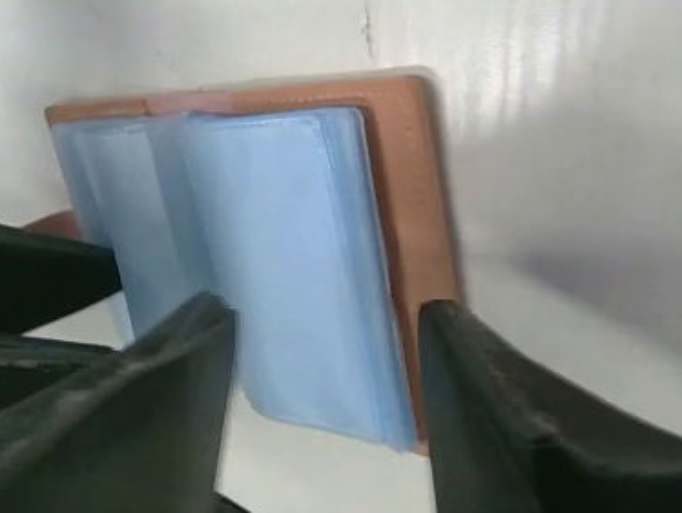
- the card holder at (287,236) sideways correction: Left by 1.1 cm.
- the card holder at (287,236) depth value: 20.1 cm.
